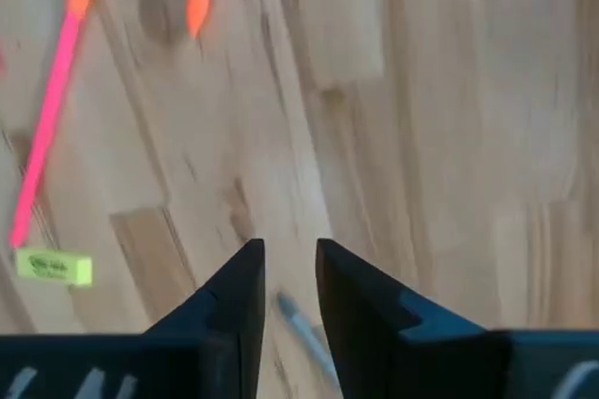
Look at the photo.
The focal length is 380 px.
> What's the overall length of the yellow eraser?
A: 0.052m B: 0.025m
A: 0.052m
